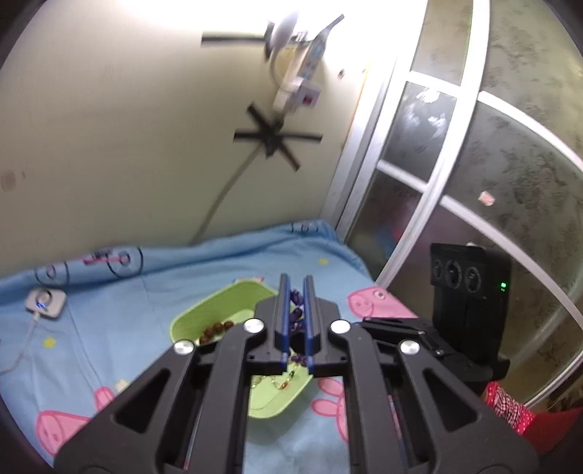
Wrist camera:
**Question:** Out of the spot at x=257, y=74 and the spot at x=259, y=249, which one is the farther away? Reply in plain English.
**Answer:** Probably the spot at x=259, y=249.

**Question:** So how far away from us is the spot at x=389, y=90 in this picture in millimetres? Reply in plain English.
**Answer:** About 491 millimetres from the camera.

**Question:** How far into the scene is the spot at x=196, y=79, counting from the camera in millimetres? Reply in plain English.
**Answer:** 260 millimetres.

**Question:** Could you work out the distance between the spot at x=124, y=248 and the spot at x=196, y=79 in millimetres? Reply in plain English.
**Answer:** Around 301 millimetres.

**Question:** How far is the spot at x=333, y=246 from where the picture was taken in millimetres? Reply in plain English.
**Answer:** 579 millimetres, roughly.

